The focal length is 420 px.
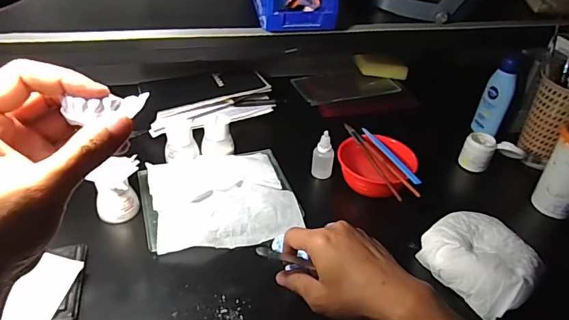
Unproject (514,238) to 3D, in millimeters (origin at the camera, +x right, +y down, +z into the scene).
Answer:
(277, 95, 490)

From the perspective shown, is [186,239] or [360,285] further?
[186,239]

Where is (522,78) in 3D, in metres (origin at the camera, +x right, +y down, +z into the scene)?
(0.402, -0.138, 0.698)

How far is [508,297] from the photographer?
1.443ft

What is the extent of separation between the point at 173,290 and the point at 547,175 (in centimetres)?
51.0

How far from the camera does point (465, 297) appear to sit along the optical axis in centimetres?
45.9

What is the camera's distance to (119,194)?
0.52 metres

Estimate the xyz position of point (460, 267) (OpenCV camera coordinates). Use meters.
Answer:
(0.197, 0.121, 0.457)

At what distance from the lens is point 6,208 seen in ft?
0.71

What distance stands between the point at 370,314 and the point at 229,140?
0.37m

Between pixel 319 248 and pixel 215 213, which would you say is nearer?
pixel 319 248

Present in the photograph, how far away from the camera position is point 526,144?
2.180 feet

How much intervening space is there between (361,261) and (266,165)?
28.1cm

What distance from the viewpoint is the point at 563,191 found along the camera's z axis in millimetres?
545

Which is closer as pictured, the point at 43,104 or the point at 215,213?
the point at 43,104

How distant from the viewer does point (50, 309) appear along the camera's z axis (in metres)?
0.41

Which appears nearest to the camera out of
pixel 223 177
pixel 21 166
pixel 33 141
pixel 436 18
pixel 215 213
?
pixel 21 166

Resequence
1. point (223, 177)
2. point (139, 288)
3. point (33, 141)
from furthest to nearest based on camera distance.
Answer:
point (223, 177), point (139, 288), point (33, 141)

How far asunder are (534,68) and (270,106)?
0.44 m

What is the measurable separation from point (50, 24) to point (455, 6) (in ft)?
2.04

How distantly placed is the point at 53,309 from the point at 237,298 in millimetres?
181

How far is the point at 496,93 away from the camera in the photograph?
679mm

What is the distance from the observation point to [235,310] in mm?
443
